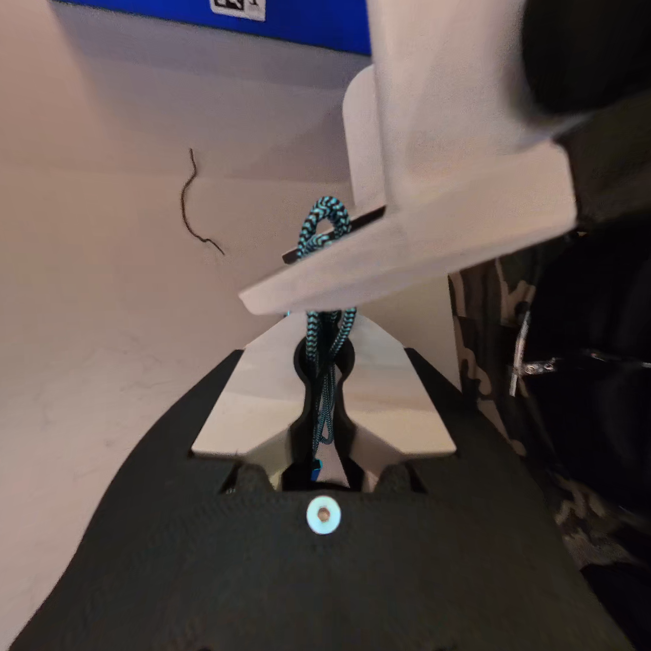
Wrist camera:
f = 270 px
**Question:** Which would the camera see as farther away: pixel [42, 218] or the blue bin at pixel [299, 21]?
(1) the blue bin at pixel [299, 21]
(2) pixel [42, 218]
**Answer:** 1

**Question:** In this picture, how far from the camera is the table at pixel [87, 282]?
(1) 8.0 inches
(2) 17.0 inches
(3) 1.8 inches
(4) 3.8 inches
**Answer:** 1

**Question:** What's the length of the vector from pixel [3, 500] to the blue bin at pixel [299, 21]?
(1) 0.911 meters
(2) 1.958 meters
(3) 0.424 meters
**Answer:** 3

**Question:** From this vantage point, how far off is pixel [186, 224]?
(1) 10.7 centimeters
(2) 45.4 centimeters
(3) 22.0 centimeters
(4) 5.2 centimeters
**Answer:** 3

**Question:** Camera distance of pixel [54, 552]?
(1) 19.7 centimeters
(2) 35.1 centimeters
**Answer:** 1

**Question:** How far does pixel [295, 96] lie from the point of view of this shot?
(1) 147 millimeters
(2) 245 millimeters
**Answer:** 2

